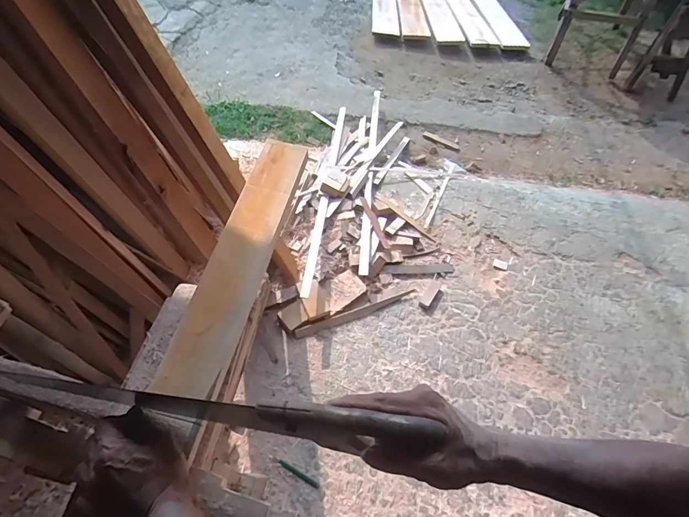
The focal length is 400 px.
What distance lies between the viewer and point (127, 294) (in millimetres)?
1065

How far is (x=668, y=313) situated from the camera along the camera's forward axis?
4.939ft

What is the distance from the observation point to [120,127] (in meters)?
0.848

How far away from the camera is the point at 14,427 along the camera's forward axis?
0.478m

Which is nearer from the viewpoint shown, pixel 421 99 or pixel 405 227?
pixel 405 227

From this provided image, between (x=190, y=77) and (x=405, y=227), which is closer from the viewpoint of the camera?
(x=405, y=227)

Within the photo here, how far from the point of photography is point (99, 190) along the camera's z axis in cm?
103.3

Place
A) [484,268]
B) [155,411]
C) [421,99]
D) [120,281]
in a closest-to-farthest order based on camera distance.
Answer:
1. [155,411]
2. [120,281]
3. [484,268]
4. [421,99]

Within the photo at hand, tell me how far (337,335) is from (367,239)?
39.2 centimetres

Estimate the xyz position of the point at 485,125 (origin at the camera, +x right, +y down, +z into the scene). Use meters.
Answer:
(0.816, -0.772, 2.316)

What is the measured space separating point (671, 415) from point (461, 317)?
0.707 m

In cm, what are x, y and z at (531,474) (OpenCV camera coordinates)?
(16.0, 18.5, 34.3)

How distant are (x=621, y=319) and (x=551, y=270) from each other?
290 millimetres

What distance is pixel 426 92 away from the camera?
2481 millimetres

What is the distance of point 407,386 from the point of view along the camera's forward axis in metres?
1.299

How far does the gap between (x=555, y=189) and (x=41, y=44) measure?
1948 mm

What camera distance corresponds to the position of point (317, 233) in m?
1.525

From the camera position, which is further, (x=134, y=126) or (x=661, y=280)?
(x=661, y=280)

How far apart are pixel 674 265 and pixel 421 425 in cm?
183.3

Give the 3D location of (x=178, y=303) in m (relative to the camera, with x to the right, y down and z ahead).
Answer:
(-0.264, 0.072, 0.635)

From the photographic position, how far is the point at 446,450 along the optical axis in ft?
1.069

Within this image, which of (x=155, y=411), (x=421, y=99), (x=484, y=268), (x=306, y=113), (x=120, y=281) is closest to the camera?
(x=155, y=411)

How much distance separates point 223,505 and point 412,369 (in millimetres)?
951
